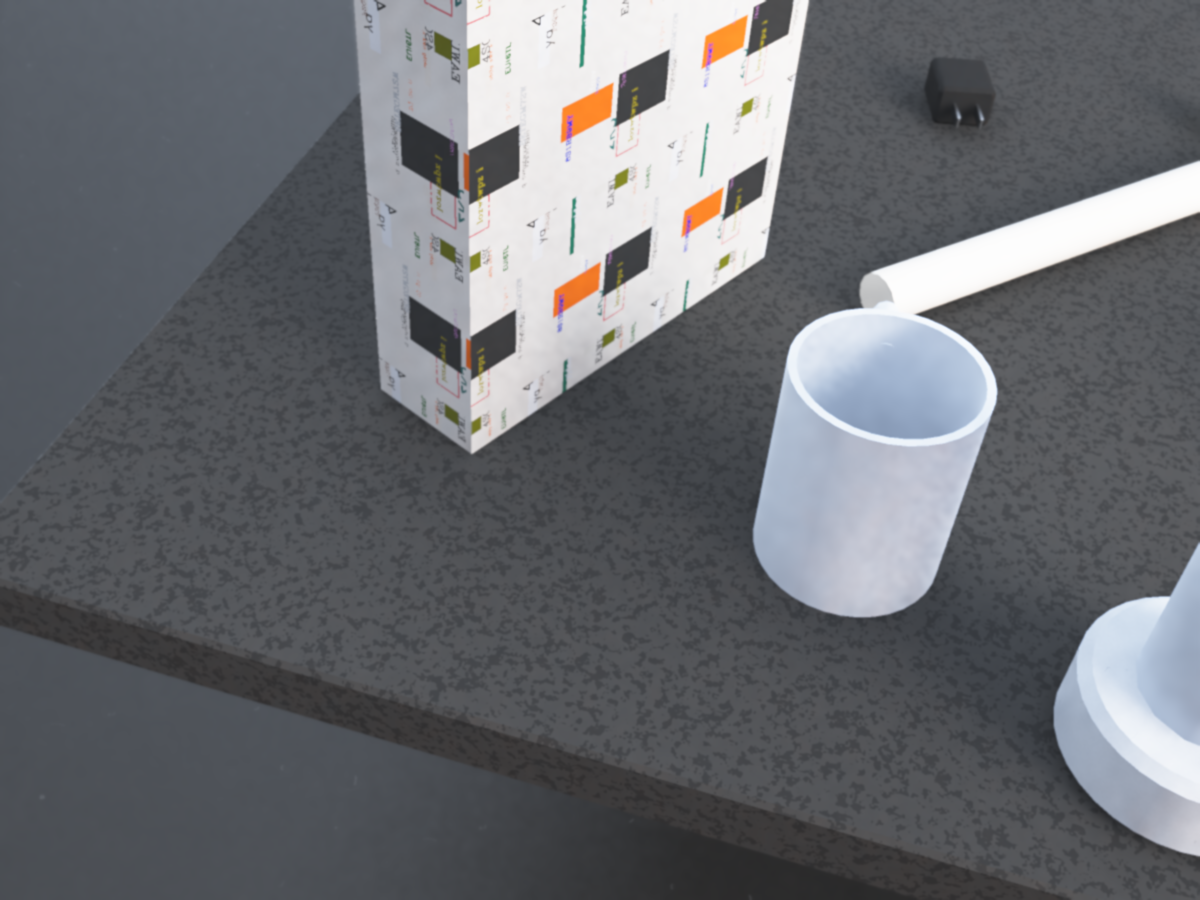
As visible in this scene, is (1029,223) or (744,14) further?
(1029,223)

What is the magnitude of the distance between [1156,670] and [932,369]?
0.436ft

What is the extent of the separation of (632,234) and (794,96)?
0.265 meters

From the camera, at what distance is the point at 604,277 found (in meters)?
0.570

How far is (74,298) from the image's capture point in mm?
1576

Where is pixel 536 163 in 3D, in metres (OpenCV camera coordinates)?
(-0.023, -0.103, 0.495)

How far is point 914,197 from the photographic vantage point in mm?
719

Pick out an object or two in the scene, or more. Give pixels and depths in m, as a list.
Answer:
- mug (859, 487): 0.467 m

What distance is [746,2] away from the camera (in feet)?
1.787

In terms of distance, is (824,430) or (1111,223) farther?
(1111,223)

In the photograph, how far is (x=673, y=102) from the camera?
54.2cm

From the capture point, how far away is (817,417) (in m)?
0.460

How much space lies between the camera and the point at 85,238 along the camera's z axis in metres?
1.658

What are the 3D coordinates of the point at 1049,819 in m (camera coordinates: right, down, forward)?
(0.149, 0.122, 0.455)

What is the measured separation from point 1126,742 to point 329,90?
1708mm

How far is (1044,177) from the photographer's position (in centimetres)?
74.1

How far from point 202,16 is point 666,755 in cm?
188.4

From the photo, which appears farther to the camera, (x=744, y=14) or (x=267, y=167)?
(x=267, y=167)
